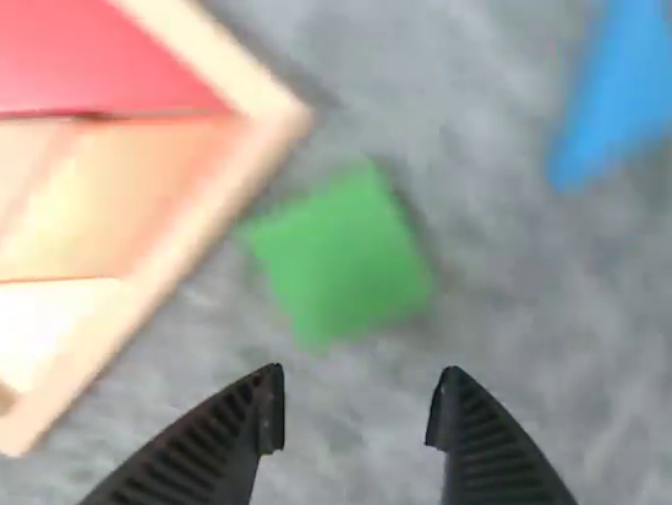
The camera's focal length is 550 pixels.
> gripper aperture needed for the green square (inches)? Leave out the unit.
1.6
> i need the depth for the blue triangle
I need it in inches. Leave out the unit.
4.8
